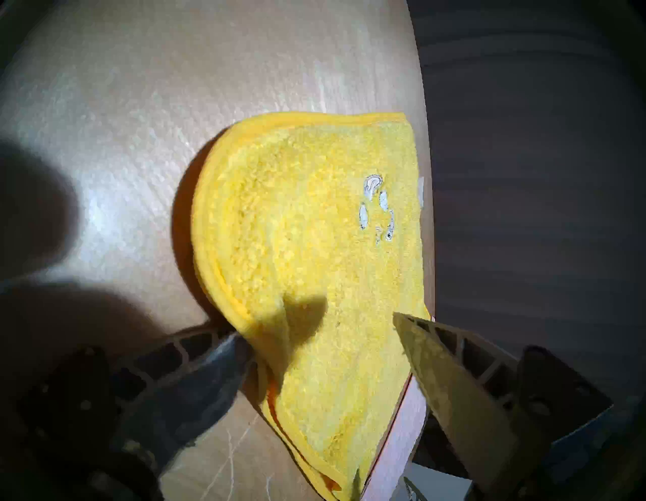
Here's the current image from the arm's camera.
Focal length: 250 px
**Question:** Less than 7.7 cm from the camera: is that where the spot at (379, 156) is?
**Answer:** no

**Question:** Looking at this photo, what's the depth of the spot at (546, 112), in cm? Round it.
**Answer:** 60 cm

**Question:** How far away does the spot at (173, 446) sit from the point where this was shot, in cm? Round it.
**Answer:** 6 cm

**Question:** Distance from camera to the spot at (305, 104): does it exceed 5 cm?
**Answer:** yes

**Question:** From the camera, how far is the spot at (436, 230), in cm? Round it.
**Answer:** 102 cm

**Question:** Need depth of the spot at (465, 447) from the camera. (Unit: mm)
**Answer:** 62 mm

